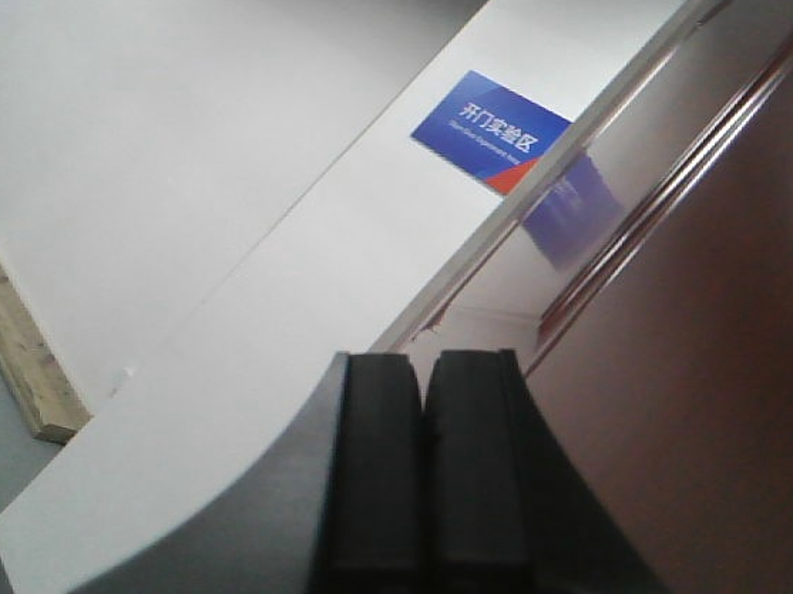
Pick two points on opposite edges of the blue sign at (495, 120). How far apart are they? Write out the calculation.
True size ≈ 30.0 cm
Edge pixels: (463, 171), (514, 91)
Size in the image = √((514 - 463)² + (171 - 91)²) = 95 px
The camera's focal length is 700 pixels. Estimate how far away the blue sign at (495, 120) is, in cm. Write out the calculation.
Distance from the camera = focal length × true size / size in the image = 700 × 30.0 / 95 = 221.1 cm
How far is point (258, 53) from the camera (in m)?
3.61
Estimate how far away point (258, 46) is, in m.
3.64
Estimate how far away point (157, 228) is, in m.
3.36
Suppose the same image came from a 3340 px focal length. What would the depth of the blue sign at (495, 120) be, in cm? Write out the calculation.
Distance from the camera = focal length × true size / size in the image = 3340 × 30.0 / 95 = 1054.7 cm
